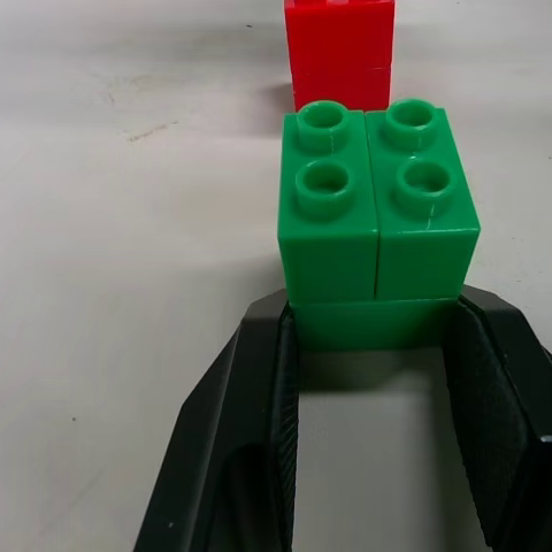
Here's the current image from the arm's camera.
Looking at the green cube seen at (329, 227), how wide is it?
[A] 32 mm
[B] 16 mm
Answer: [B]
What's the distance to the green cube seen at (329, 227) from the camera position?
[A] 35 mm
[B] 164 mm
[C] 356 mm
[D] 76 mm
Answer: [D]
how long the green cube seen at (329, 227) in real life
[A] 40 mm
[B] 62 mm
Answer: [A]
